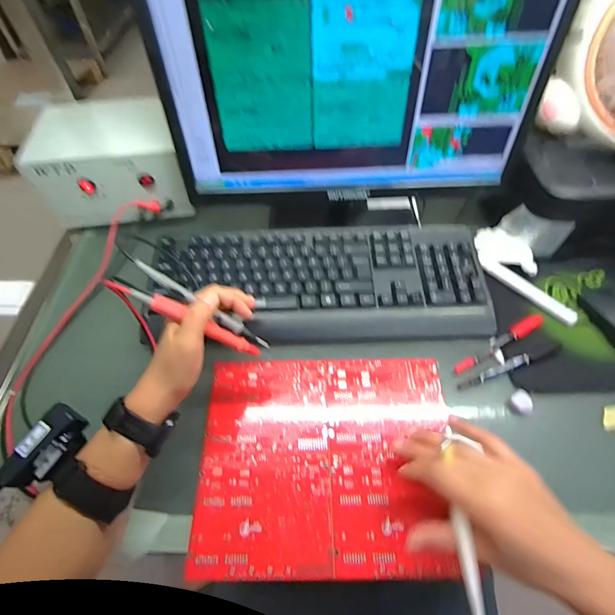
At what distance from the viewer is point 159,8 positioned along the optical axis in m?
0.350

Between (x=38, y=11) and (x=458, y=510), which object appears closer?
(x=458, y=510)

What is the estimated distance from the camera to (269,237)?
488 millimetres

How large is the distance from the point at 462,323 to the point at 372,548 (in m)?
0.266

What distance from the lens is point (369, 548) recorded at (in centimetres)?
32.5

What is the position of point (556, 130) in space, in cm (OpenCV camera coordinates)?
(31.6, -22.5, 45.9)

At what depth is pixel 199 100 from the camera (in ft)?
1.350

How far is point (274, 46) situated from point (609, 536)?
583 mm

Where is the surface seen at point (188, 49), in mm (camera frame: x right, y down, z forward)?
(-123, -265, 372)

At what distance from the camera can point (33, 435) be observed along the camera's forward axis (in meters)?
0.310

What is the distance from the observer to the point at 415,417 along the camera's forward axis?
1.287 feet

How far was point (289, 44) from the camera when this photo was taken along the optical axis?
37.5cm

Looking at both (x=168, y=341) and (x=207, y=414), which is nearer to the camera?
(x=168, y=341)

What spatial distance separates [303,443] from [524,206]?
40.5cm

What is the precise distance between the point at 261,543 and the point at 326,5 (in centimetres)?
51.2

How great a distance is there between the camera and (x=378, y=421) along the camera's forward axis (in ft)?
1.279

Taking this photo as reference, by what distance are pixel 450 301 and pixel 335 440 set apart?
0.721 ft

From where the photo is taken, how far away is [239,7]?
0.352 meters

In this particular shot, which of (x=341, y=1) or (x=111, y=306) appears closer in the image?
(x=341, y=1)

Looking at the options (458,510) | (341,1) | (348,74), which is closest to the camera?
(458,510)

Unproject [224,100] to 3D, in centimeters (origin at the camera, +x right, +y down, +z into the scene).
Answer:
(-9.4, -23.6, 41.3)

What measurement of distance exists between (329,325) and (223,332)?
0.519ft

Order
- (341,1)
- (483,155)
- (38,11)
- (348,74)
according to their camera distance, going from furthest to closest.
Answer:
(38,11) → (483,155) → (348,74) → (341,1)
